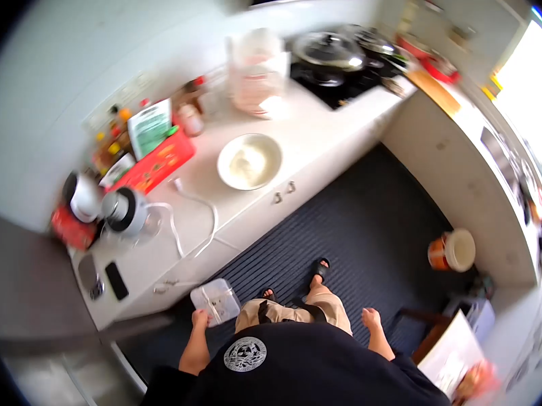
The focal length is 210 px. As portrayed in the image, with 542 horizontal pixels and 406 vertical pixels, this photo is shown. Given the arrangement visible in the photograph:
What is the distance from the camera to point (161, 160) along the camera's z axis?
685 mm

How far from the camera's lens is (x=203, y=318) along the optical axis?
1.992ft

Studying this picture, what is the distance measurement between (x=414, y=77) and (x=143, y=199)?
147.2 cm

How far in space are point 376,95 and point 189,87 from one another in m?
0.900

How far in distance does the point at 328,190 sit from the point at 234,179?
948 millimetres

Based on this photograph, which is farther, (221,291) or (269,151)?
(221,291)

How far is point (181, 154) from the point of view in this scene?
74.6cm

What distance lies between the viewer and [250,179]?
0.688 metres

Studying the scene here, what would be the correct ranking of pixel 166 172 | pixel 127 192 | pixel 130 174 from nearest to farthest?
pixel 127 192
pixel 130 174
pixel 166 172

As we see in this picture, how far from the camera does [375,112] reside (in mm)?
896

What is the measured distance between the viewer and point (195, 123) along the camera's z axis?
75.5 centimetres

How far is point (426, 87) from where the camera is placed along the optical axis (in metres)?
0.818

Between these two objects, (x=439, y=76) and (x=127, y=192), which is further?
(x=439, y=76)

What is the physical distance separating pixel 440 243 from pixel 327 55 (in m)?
1.450

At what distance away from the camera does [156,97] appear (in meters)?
0.667

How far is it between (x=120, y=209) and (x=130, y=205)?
1.75 inches

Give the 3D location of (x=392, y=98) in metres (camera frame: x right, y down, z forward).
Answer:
(0.656, -0.578, 0.897)

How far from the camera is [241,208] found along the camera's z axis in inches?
28.24

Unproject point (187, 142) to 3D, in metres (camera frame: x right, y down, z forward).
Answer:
(-0.335, -0.241, 0.763)

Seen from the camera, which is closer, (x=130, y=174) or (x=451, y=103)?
(x=130, y=174)

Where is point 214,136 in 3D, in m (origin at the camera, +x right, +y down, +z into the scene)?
(-0.234, -0.270, 0.805)

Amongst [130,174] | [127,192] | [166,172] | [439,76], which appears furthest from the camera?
[439,76]

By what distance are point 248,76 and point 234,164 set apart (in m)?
0.306
